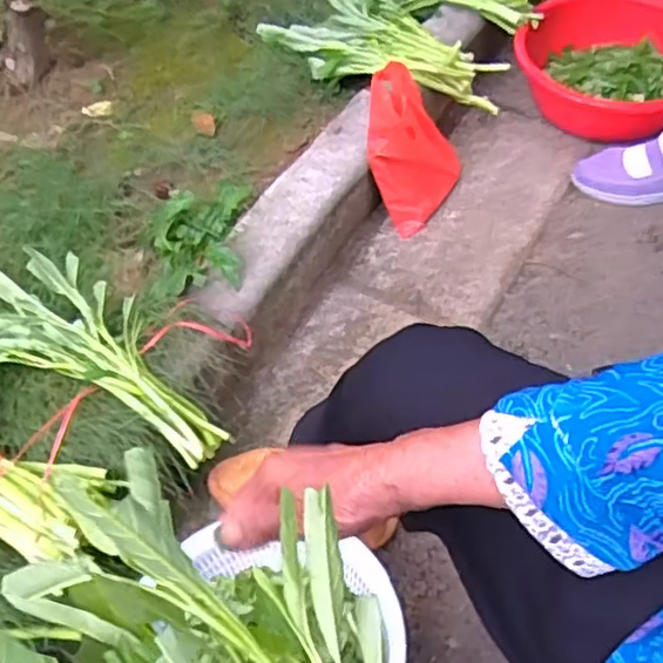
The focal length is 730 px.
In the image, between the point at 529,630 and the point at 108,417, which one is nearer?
the point at 529,630

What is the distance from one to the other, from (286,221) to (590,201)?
53.8cm

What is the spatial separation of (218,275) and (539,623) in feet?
2.154

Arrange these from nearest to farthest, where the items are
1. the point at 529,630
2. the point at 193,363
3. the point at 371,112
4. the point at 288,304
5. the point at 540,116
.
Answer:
the point at 529,630 → the point at 193,363 → the point at 288,304 → the point at 371,112 → the point at 540,116

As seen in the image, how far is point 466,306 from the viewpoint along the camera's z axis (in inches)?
43.34

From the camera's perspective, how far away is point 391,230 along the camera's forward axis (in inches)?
48.45

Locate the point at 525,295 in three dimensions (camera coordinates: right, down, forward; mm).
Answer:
(301, -55, 1106)

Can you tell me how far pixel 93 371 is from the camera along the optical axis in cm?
86.3

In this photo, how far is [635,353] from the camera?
1.023 m

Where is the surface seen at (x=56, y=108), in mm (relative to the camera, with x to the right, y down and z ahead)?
(-501, -408, 1390)

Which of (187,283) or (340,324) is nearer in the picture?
(187,283)

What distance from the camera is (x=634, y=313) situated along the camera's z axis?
41.66 inches

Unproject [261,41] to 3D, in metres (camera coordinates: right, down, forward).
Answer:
(-0.132, -0.555, 1.425)

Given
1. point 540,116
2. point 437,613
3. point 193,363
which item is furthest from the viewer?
point 540,116

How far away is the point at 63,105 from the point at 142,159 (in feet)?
0.776

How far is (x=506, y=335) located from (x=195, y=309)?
45.0 cm

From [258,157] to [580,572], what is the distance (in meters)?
1.022

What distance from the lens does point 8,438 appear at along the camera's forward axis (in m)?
0.844

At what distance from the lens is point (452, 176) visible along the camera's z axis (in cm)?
124.9

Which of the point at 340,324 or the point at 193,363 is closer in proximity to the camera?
the point at 193,363

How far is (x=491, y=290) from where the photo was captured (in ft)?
3.662

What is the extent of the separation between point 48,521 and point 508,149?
0.998m

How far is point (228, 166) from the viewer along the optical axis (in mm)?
1281
